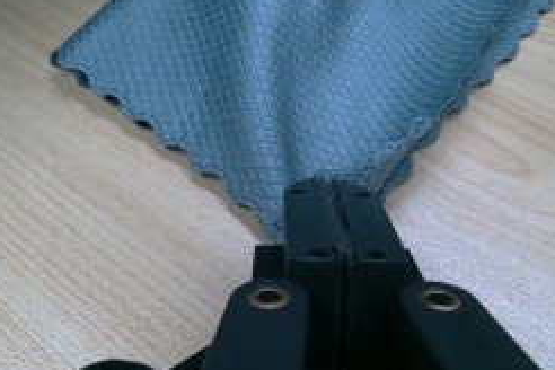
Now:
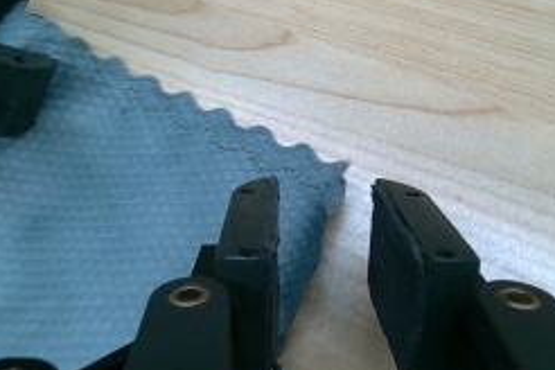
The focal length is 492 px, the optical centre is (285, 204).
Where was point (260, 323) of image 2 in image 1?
on the gripper
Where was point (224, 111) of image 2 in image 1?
out of view
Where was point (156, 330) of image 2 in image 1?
on the gripper
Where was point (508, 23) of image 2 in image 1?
out of view
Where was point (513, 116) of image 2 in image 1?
out of view
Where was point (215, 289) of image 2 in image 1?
on the gripper
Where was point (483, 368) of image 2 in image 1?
on the gripper
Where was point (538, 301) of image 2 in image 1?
on the gripper
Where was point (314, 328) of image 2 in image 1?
out of view
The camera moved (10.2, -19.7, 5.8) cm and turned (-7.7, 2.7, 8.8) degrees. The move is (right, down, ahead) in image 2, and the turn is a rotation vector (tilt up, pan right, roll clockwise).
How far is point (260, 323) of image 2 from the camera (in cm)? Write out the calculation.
In image 1: it moves with the camera, so can't triangulate
Depth ≈ 7.3 cm
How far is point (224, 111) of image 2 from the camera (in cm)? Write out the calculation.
In image 1: out of view, so can't triangulate
Depth ≈ 14.3 cm
